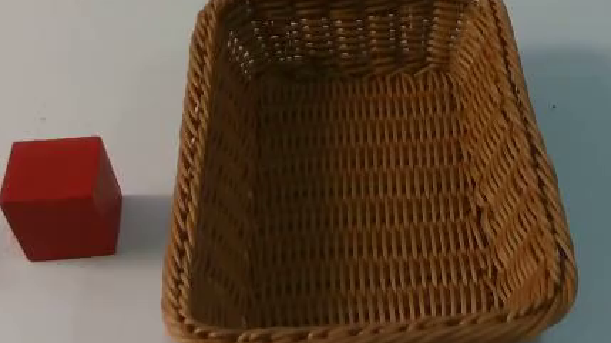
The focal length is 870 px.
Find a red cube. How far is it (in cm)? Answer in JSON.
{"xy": [61, 198], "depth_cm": 47.8}
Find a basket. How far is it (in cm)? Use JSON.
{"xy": [361, 172], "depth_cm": 55.6}
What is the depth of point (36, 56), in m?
0.643
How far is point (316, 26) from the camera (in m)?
0.588
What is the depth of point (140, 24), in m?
0.669
